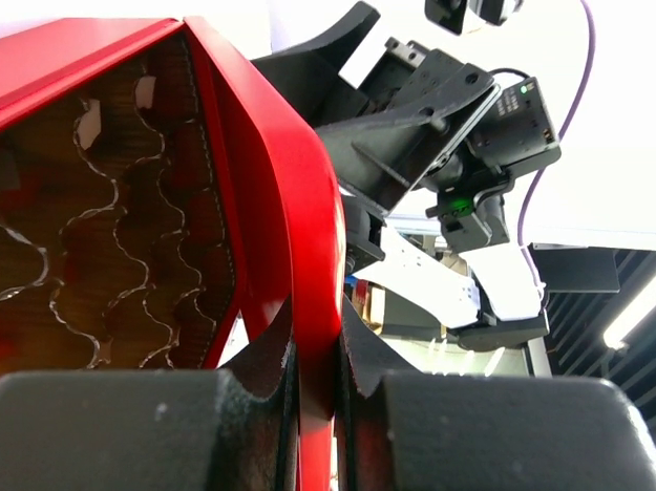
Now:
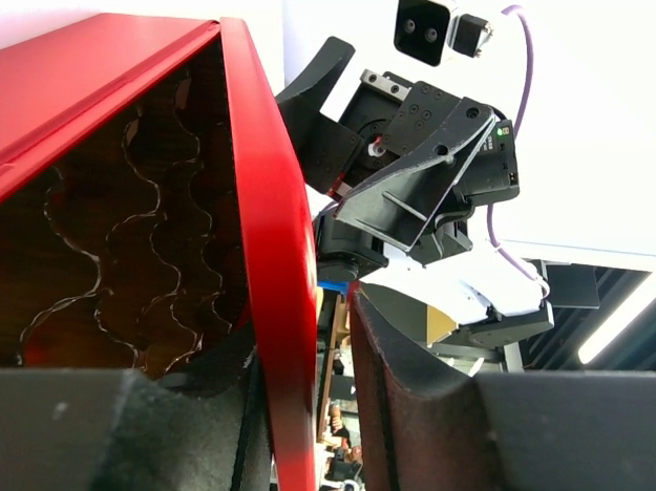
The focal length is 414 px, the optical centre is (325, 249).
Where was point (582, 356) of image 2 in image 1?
[606, 340]
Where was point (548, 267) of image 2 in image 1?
[564, 251]
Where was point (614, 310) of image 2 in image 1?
[639, 292]
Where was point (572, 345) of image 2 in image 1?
[597, 329]
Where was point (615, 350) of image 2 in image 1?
[640, 336]
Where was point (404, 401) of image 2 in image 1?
on the gripper
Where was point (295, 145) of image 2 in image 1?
hidden
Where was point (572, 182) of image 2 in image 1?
[587, 161]
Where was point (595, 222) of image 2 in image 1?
[613, 203]
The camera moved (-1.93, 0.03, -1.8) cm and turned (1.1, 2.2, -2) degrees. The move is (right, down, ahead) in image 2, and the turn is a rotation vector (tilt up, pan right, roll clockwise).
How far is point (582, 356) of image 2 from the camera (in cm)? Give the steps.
Match in image 1: (606, 340)
Lens distortion: small
With the camera's turn undone = (606, 340) rotated by (-1.1, -2.2, 2) degrees = (581, 355)
Parallax in x = 581 - 582 = -1 px, too small to triangulate
Estimated depth ≈ 334.2 cm
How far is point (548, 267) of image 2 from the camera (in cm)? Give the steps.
Match in image 1: (564, 251)
Lens distortion: small
With the camera's turn undone = (564, 251) rotated by (-1.1, -2.2, 2) degrees = (543, 267)
Parallax in x = 543 - 548 = -5 px, too small to triangulate
Estimated depth ≈ 90.3 cm
